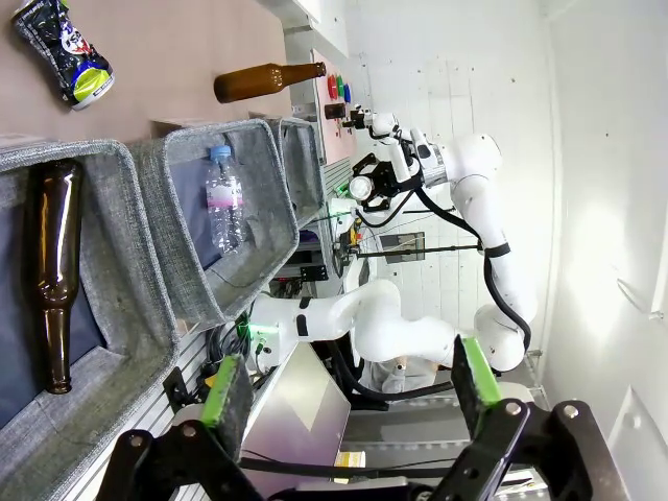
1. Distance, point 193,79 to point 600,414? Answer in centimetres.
329.6 centimetres
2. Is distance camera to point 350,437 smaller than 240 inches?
Yes
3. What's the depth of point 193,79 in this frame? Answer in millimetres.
522 millimetres
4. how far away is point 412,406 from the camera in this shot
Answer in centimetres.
351.0 centimetres
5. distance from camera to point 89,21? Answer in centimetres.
29.3 centimetres
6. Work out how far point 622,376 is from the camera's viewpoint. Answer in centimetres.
201.9 centimetres
